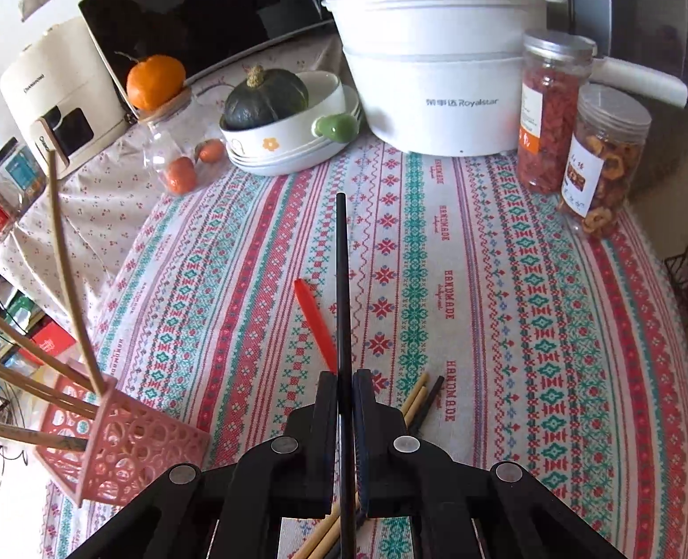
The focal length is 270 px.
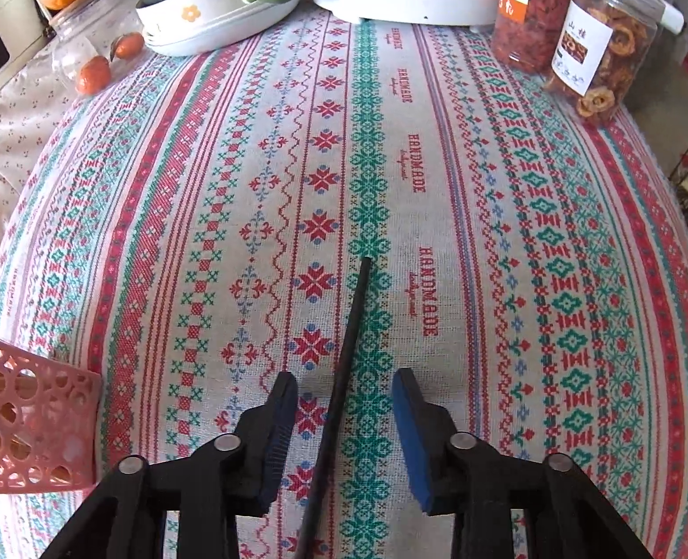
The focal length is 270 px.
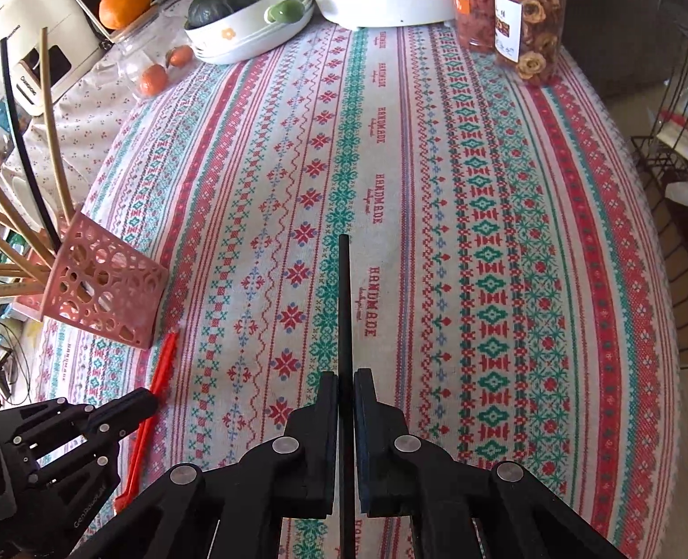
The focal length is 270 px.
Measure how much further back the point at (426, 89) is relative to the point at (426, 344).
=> 7.1 centimeters
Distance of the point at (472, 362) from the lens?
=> 15.9 centimeters
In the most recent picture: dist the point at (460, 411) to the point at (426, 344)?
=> 4.1 centimeters
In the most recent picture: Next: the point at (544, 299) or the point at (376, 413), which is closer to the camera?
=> the point at (376, 413)
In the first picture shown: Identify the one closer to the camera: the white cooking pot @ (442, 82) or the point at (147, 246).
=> the white cooking pot @ (442, 82)
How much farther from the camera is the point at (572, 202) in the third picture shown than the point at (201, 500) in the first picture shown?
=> 11.4 centimeters
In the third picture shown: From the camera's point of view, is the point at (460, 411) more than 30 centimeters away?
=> no
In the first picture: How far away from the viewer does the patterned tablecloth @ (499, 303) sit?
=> 21.7 centimeters
